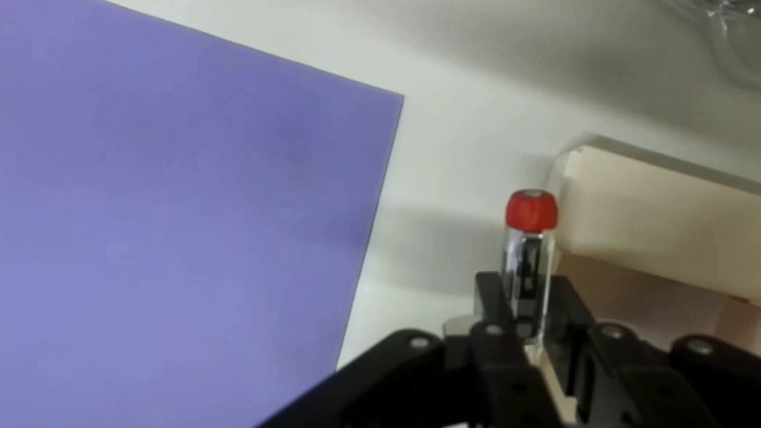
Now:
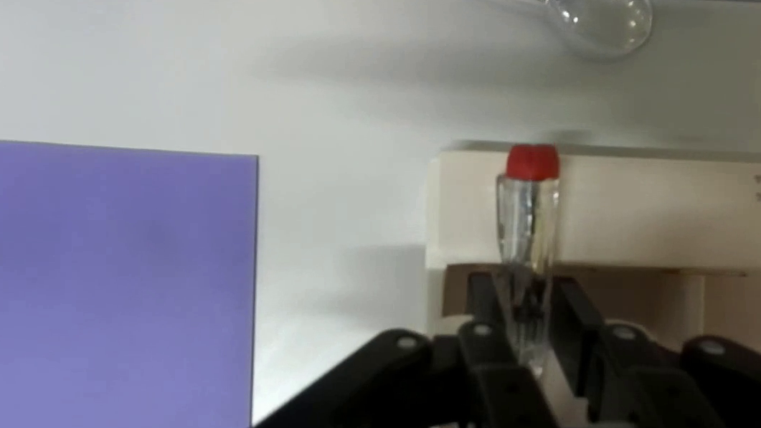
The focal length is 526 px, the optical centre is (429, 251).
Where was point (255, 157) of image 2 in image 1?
[402, 97]
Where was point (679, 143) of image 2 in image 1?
out of view
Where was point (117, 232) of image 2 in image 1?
[255, 142]
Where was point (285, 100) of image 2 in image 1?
[440, 51]
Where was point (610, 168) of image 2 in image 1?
[733, 199]
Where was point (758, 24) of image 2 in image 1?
out of view
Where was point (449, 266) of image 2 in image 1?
[566, 254]
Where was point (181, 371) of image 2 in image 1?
[287, 284]
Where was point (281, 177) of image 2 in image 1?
[418, 126]
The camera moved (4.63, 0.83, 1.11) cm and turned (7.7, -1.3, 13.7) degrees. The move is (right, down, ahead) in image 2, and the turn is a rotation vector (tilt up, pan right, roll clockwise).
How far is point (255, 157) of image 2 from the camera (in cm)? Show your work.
In image 1: (402, 97)
Lens distortion: small
Corrected for the turn = (402, 97) rotated by (-7.7, 1.3, -13.7) degrees = (388, 180)
Disparity in x = 388 - 255 = 133 px
Pixels from centre = 388 - 429 = -41 px
Depth = (focal length * move right - pixels from centre * move ahead) / disparity = (526 * 4.63 - (-41) * 1.11) / 133 = (2435.38 - (-45.51)) / 133 = 2480.89 / 133 = 18.7 cm
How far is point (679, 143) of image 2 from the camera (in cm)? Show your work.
In image 1: out of view, so can't triangulate
Depth ≈ 20.4 cm
